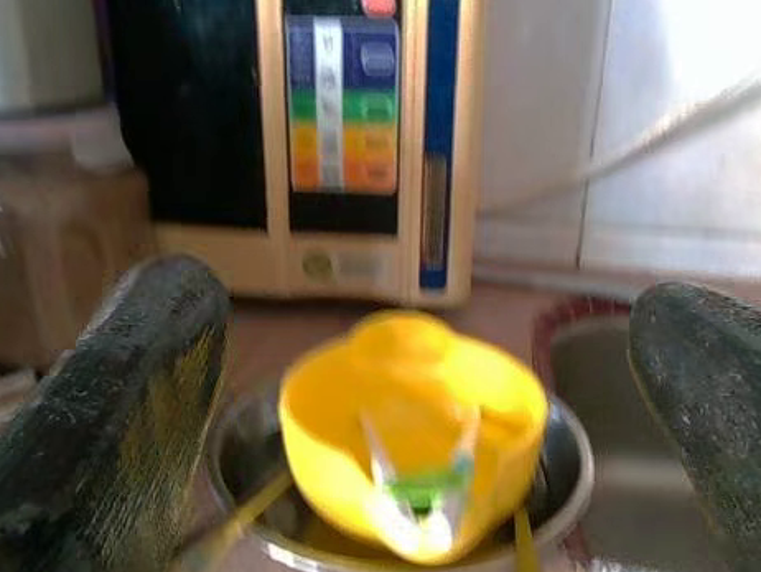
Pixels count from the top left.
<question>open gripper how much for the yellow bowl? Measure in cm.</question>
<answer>10.8</answer>
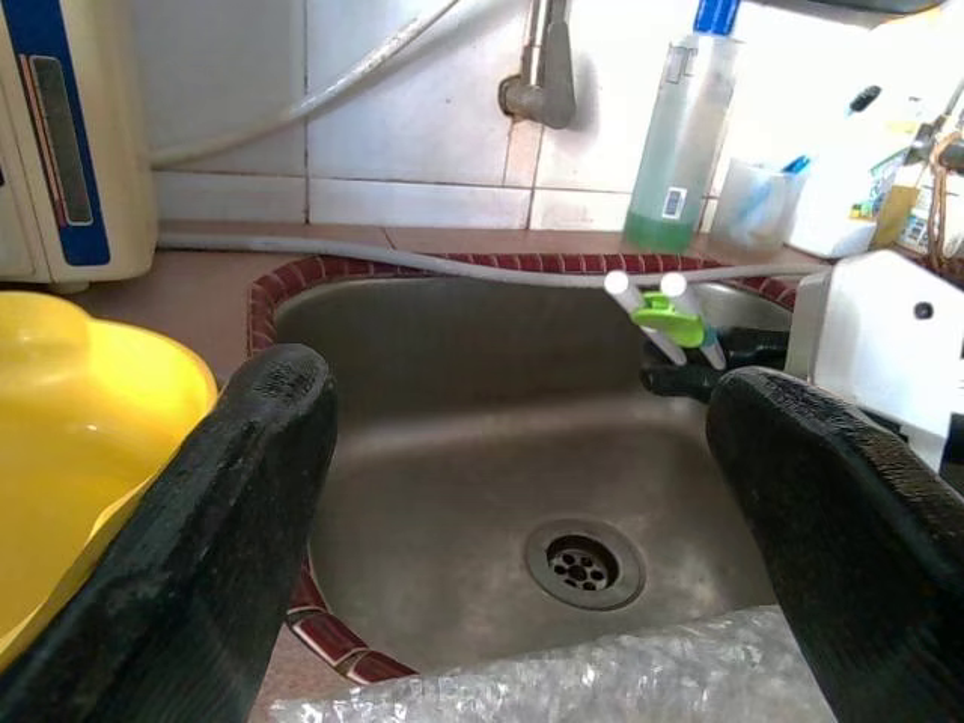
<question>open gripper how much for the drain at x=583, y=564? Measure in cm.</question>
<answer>8.4</answer>
